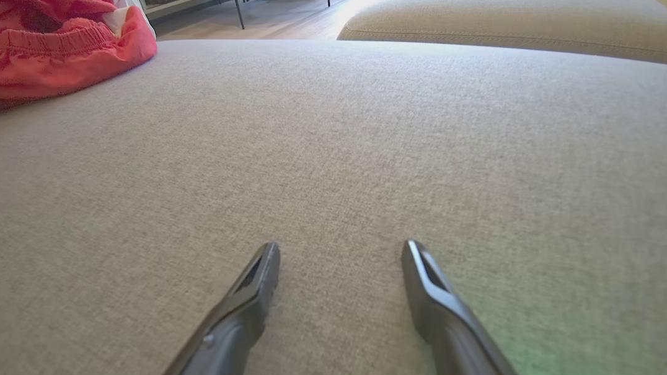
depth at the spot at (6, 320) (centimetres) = 9.6
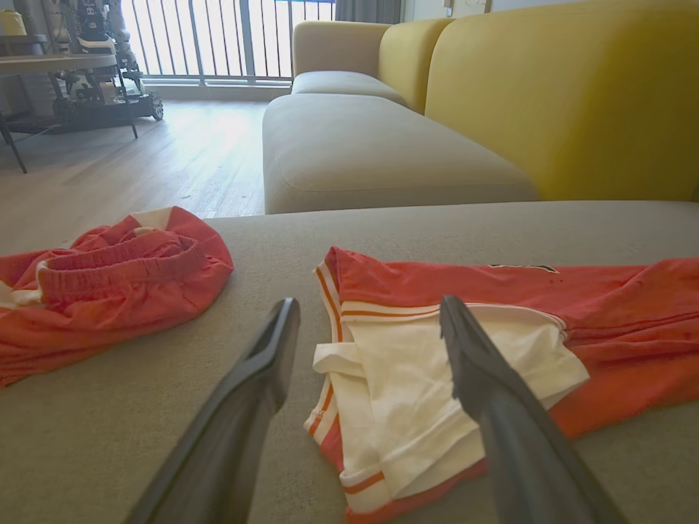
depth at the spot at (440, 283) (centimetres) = 28.3
